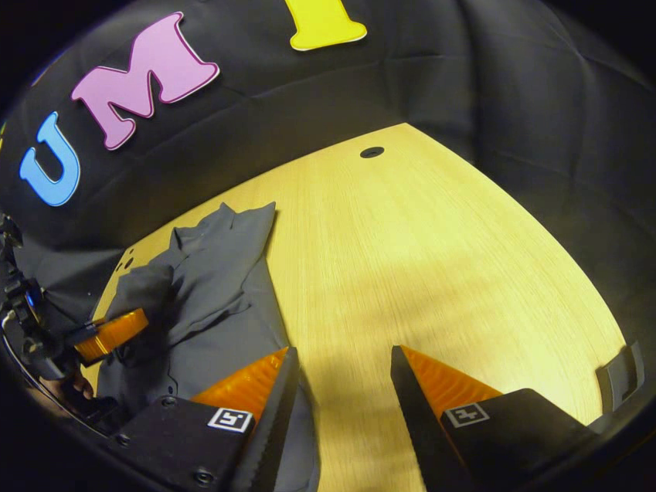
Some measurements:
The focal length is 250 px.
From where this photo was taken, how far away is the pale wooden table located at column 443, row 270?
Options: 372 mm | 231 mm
231 mm
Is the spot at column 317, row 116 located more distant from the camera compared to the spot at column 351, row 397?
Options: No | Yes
Yes
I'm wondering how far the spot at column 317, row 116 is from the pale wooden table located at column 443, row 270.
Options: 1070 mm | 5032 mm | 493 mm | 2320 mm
493 mm
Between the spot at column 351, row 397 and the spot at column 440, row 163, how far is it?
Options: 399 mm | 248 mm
399 mm
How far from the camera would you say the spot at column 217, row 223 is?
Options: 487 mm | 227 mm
487 mm
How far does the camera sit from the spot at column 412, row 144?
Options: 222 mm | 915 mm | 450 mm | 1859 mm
450 mm
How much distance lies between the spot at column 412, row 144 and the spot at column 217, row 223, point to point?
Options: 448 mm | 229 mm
448 mm
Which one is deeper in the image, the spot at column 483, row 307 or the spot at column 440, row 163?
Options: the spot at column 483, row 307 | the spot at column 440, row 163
the spot at column 440, row 163
